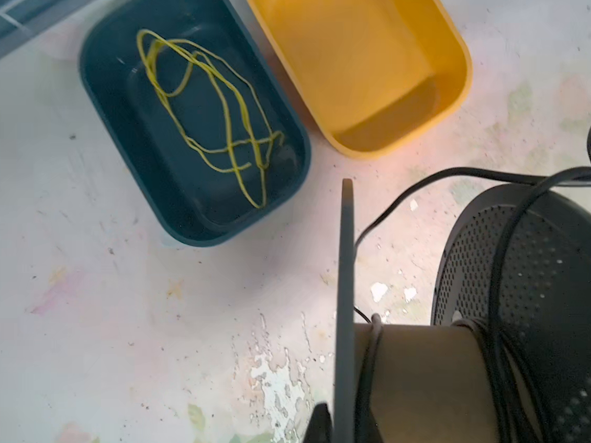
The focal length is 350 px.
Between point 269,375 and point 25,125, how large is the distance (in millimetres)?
395

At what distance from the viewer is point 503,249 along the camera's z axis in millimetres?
124

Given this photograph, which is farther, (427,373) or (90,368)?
(90,368)

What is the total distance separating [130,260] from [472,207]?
1.272 feet

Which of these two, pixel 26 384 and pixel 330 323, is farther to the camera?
pixel 26 384

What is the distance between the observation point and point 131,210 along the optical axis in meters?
0.43

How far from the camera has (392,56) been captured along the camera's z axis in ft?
1.30

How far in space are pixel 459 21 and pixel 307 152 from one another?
249mm

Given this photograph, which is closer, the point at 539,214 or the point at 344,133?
the point at 539,214

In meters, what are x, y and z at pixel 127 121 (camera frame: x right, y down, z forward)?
(-0.177, -0.102, 0.405)

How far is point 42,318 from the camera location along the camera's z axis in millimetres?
442

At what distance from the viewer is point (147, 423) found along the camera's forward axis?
0.42 m

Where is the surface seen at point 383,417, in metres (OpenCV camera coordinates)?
(0.028, 0.056, 0.107)

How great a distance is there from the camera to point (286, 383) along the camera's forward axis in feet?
1.31

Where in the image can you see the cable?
(495,286)

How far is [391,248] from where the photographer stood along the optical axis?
15.39 inches

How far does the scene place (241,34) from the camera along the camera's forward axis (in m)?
0.38

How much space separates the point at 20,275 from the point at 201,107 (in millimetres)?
273
